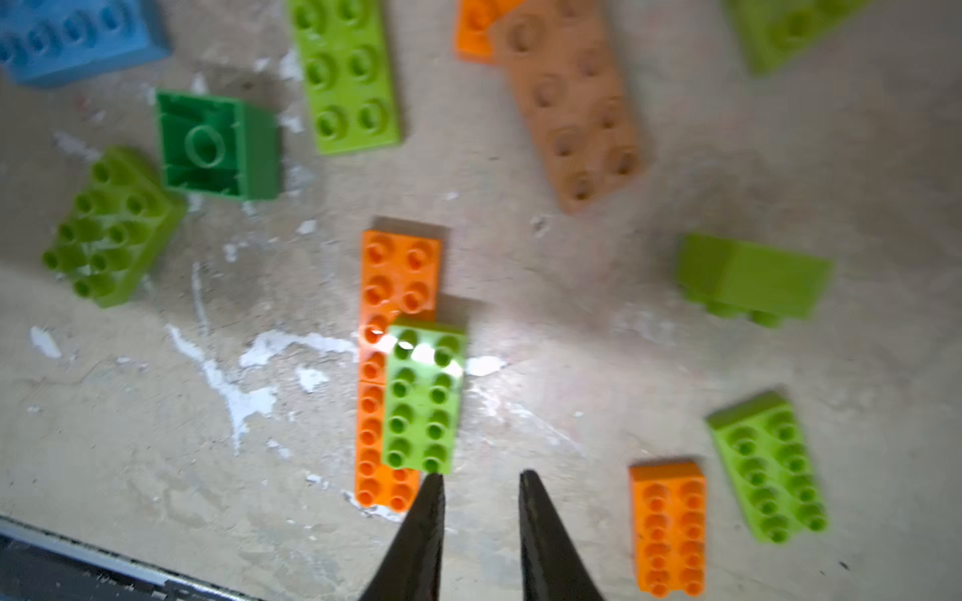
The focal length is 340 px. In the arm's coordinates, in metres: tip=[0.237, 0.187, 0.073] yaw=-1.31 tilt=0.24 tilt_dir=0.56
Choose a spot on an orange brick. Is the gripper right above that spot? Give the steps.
Orange brick: pixel (666, 487)
Going straight down, the gripper lands at: (491, 380)
Offset right in the picture ≈ 0.082 m
Offset up in the picture ≈ -0.043 m
Picture right, in the arm's axes = (cos(yaw), sin(yaw)) = (cos(-1.31), sin(-1.31)) = (0.258, -0.966)
Picture up, in the arm's axes = (-sin(yaw), cos(yaw)) = (0.966, 0.258)
Move = offset right * picture right + offset up * picture up = 0.082 * (0.258, -0.966) + (-0.043) * (0.966, 0.258) = (-0.020, -0.090) m
Target = tip + move = (0.237, 0.187) + (-0.020, -0.090) = (0.217, 0.097) m
Length of the move = sqrt((-0.020)^2 + (-0.090)^2) = 0.092 m
Lined up (within 0.02 m)? 0.092 >= 0.02, so no
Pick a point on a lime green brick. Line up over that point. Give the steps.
Lime green brick: pixel (756, 432)
Going straight down, the gripper lands at: (491, 380)
Offset right in the picture ≈ 0.115 m
Offset up in the picture ≈ -0.014 m
Picture right, in the arm's axes = (cos(yaw), sin(yaw)) = (cos(-1.31), sin(-1.31)) = (0.258, -0.966)
Picture up, in the arm's axes = (-sin(yaw), cos(yaw)) = (0.966, 0.258)
Move = offset right * picture right + offset up * picture up = 0.115 * (0.258, -0.966) + (-0.014) * (0.966, 0.258) = (0.016, -0.115) m
Target = tip + move = (0.237, 0.187) + (0.016, -0.115) = (0.253, 0.072) m
Length of the move = sqrt(0.016^2 + (-0.115)^2) = 0.116 m
Lined up to begin with (within 0.02 m)? 0.116 >= 0.02, so no
